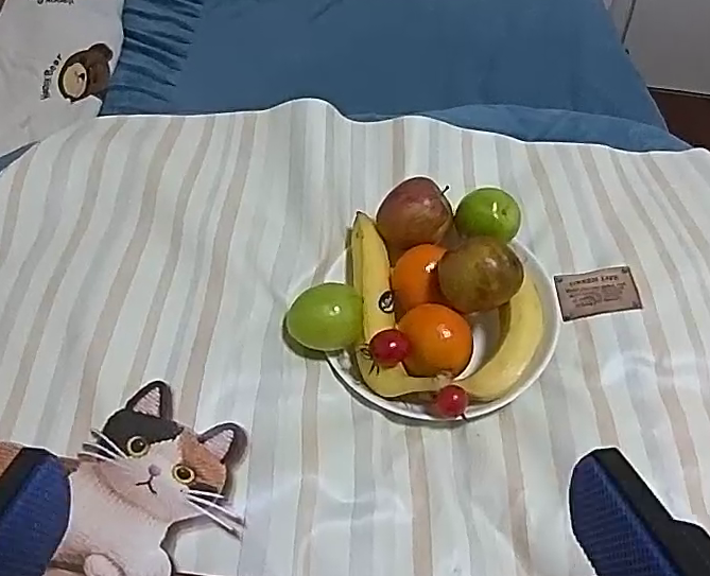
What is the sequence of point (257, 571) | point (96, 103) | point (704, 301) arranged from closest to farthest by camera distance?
point (257, 571), point (704, 301), point (96, 103)

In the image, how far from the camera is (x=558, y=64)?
1269 mm

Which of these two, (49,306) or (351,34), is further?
(351,34)

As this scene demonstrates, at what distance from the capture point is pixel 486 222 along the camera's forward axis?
506 millimetres

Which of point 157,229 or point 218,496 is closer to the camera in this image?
point 218,496

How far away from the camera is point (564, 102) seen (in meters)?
1.199

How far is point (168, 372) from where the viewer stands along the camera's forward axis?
1.465 ft

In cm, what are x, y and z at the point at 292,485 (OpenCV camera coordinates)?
(-4.1, 13.1, 41.5)

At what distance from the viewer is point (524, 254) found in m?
0.524

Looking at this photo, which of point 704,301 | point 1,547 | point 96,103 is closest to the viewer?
point 1,547

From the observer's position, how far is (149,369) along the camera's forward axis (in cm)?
44.4

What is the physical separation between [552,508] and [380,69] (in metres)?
1.006

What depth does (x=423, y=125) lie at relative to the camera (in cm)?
61.6

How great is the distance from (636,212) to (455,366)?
252mm

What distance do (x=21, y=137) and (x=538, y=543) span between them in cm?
104.3

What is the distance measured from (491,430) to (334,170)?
26.6 cm

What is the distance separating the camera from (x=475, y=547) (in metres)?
0.393

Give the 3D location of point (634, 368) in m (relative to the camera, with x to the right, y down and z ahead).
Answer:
(0.214, 0.063, 0.462)

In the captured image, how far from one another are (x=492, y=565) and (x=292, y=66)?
105.8cm

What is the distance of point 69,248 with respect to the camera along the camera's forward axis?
0.500m

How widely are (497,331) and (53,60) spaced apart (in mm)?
1045

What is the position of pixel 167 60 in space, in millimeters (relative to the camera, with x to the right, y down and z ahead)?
(-379, -461, 1219)

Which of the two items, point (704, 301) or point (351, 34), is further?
point (351, 34)
